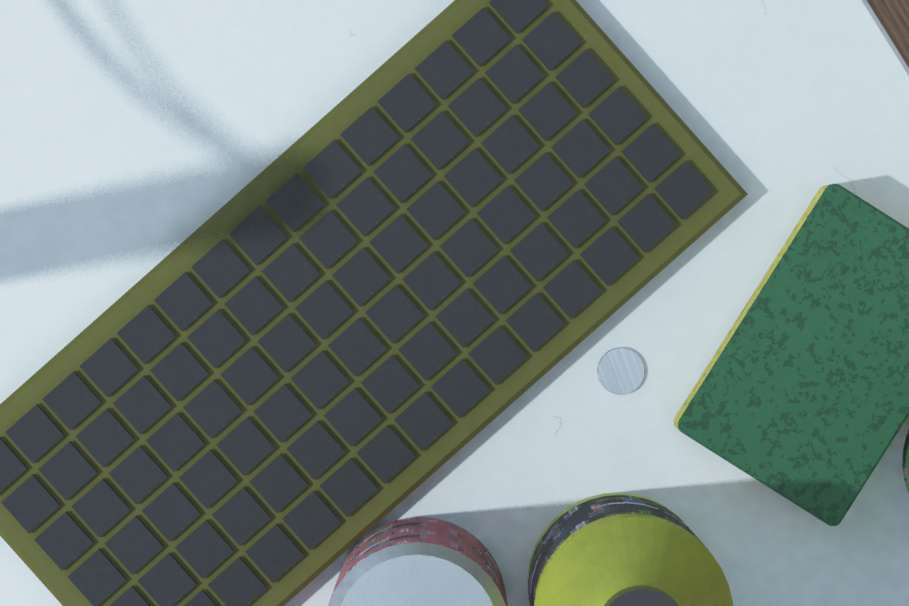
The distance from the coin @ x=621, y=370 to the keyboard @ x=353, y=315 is 11 cm.
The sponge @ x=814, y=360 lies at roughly 124 cm from the camera.
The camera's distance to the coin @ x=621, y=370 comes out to 127 cm.
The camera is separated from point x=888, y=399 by 124 cm.
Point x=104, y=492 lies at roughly 126 cm from the camera.
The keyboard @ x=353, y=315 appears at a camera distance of 126 cm.
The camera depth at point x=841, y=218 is 124 cm.
